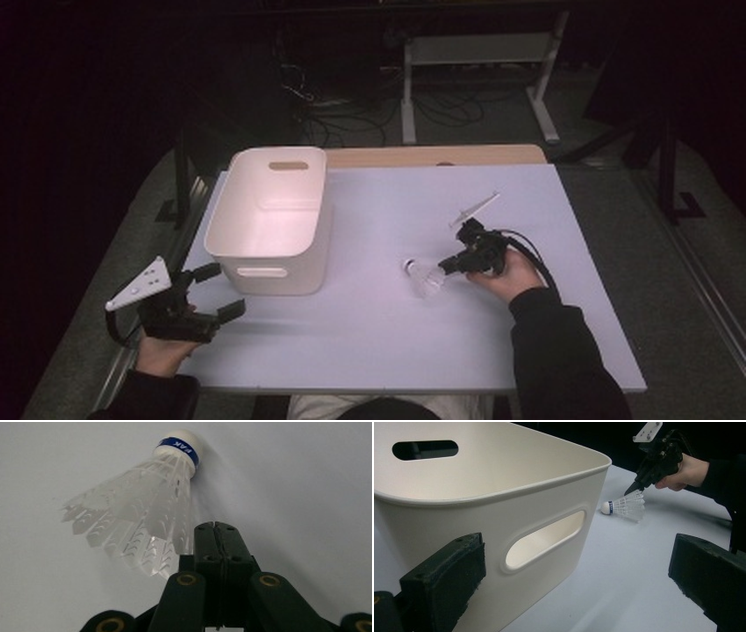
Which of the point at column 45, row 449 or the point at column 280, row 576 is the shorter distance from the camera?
Going with the point at column 280, row 576.

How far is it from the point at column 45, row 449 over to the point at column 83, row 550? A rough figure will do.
Looks like 4 inches.

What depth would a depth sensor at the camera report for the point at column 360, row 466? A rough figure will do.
About 5 inches from the camera.

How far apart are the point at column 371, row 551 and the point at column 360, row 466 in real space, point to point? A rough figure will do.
2 inches or so.

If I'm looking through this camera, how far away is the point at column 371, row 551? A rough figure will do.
4 inches or so.

